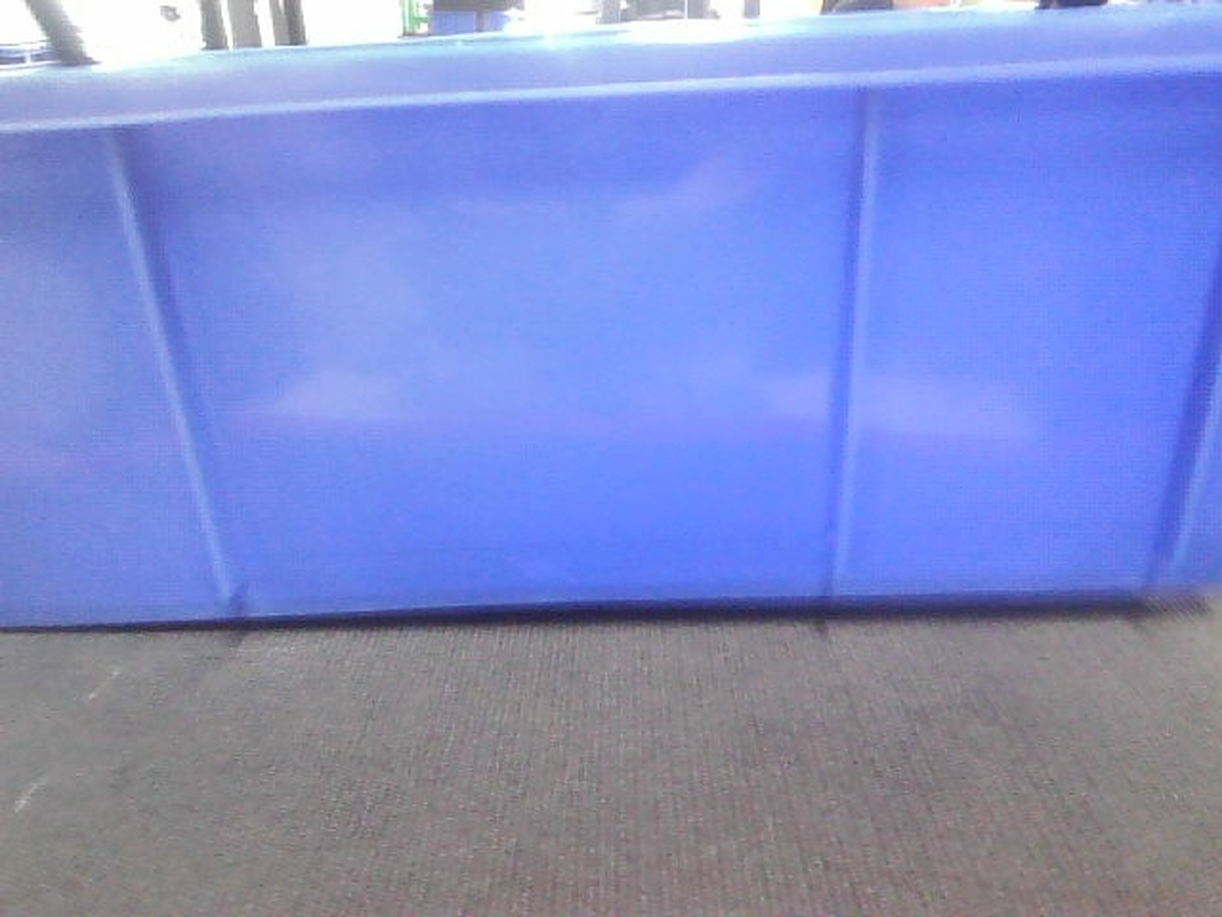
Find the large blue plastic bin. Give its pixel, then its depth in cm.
(820, 306), 26.1 cm
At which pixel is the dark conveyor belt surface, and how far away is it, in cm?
(1051, 757), 25.5 cm
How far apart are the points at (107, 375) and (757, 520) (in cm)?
20.0
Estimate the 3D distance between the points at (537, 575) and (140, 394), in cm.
13.2
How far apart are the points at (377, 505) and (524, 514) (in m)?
0.045
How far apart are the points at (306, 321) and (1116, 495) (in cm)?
24.6
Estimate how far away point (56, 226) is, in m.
0.259
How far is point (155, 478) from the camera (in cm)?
29.3
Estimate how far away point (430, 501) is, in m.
0.289
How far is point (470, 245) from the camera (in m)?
0.255
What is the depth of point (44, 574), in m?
0.306
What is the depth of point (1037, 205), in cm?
25.1
